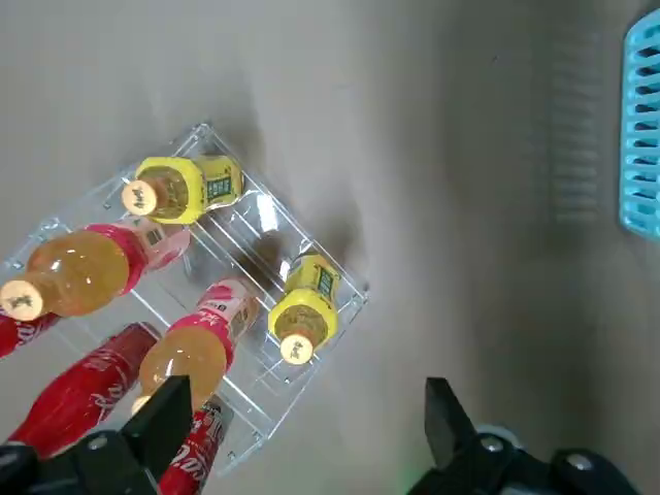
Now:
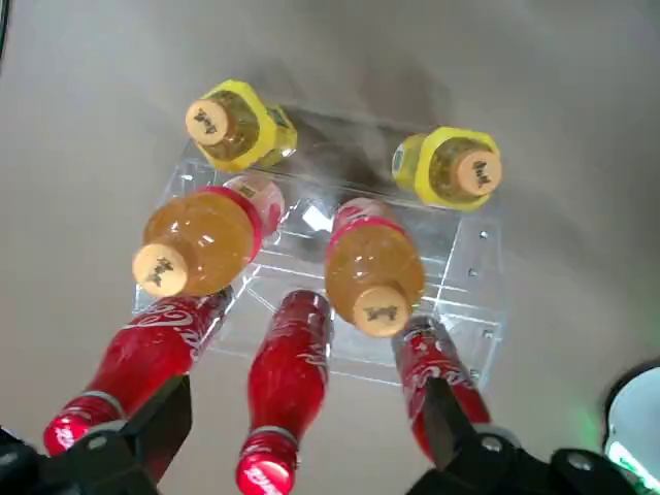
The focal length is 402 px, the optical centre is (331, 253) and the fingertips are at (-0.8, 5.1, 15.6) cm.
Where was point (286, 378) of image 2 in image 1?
[70, 409]
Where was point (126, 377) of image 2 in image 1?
out of view
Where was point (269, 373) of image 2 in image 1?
[61, 397]
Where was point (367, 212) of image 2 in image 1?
[228, 306]
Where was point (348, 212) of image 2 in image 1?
[218, 293]
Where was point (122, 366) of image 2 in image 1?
out of view
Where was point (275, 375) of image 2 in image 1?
[64, 402]
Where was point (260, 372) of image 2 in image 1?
[57, 389]
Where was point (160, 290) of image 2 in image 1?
[14, 313]
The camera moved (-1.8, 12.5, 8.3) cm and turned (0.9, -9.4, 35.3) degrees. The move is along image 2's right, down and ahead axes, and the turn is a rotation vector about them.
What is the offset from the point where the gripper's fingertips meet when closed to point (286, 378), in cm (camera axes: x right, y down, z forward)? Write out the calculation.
Same point in image 1: (70, 409)
Lens distortion: small
Corrected for the turn = (70, 409) rotated by (-0.9, 9.4, -35.3) degrees = (277, 502)
Parallax in y = 502 - 378 = 124 px
Pixels from centre = 502 - 253 = 249 px
Depth = (focal length * move down - pixels from centre * move ahead) / parallax = (402 * 12.5 - 249 * 8.3) / 124 = (5025 - 2066.7) / 124 = 2958.3 / 124 = 23.9 cm
Right of the camera = (x - centre x) * depth / focal length = (286 - 331) * 23.9 / 402 = -2.7 cm
Down from the camera = (y - centre y) * depth / focal length = (378 - 253) * 23.9 / 402 = 7.4 cm
Offset = (right, down, depth) - fingertips = (-2.7, 7.4, 23.9) - (-0.8, 5.1, 15.6) = (-1.9, 2.3, 8.3) cm
If I closed now, would that point be between the fingertips? no
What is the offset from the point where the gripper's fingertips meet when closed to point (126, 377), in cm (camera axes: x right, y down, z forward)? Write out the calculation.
Same point in image 1: out of view, so can't triangulate
Depth by eye: about 21.1 cm
Right of the camera: about -10.9 cm
Down from the camera: about 6.6 cm
Offset = (right, down, depth) - fingertips = (-10.9, 6.6, 21.1) - (-0.8, 5.1, 15.6) = (-10.1, 1.5, 5.5) cm
If I closed now, would that point be between the fingertips? no
